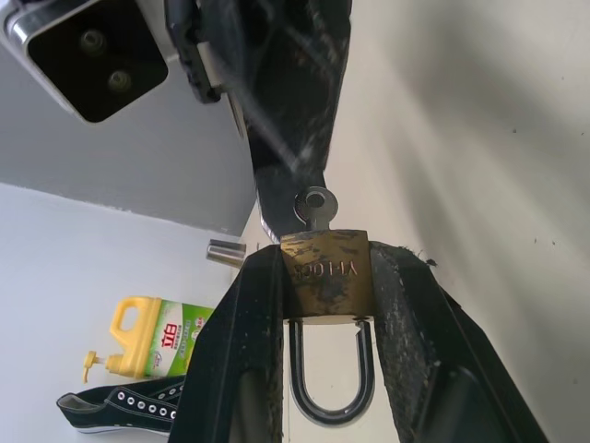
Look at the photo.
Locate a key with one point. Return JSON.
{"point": [315, 208]}
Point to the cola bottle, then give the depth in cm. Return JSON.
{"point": null, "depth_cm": null}
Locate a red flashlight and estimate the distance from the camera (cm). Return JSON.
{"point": null, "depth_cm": null}
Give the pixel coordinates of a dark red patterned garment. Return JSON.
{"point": null}
